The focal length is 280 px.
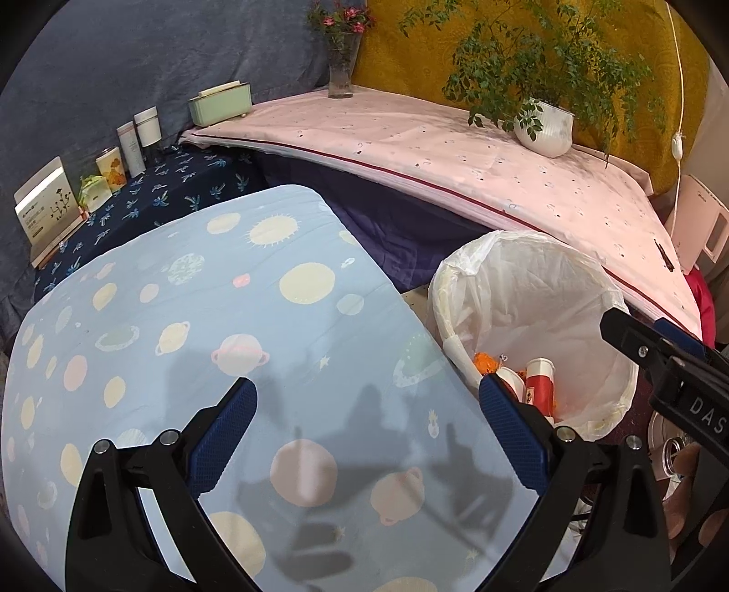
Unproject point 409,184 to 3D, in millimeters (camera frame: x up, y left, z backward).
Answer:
(160, -63, -378)

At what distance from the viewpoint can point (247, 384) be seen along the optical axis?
0.326 ft

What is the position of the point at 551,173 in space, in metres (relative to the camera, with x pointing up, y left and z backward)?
(0.250, -0.382, -0.442)

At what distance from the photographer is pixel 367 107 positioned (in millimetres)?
713

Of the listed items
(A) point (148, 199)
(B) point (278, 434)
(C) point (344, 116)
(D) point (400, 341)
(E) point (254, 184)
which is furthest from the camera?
(E) point (254, 184)

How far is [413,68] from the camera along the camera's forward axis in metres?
0.79

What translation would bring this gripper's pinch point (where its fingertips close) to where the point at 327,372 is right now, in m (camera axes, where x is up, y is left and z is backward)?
(-0.024, 0.029, -0.076)

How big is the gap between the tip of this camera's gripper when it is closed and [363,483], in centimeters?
9.1

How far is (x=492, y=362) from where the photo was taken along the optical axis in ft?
1.30

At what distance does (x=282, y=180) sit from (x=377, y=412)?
2.400 ft

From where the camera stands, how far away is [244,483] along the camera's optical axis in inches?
5.74

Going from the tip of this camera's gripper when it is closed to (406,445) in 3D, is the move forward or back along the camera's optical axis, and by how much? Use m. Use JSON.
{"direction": "forward", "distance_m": 0.040}

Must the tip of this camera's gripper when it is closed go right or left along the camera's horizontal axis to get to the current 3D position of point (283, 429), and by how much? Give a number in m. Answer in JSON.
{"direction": "left", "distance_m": 0.058}

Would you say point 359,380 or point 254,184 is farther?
point 254,184

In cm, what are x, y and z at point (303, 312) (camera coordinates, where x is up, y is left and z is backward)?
(-1.5, 5.5, -24.4)

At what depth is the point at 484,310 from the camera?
37.5 cm

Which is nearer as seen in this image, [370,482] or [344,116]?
[370,482]

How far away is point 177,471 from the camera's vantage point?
0.05 metres

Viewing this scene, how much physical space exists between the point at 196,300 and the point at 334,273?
0.484ft

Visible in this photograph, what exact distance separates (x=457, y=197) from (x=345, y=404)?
0.979ft

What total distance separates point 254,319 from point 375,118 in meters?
0.60

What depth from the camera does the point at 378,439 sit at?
0.17 metres

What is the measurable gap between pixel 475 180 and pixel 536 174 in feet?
0.62

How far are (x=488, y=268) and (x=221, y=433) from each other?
32.9 centimetres

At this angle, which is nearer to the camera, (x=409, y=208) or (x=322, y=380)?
(x=322, y=380)

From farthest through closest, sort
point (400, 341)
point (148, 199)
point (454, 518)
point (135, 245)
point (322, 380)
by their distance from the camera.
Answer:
1. point (148, 199)
2. point (135, 245)
3. point (400, 341)
4. point (322, 380)
5. point (454, 518)

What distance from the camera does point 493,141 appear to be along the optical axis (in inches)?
21.02
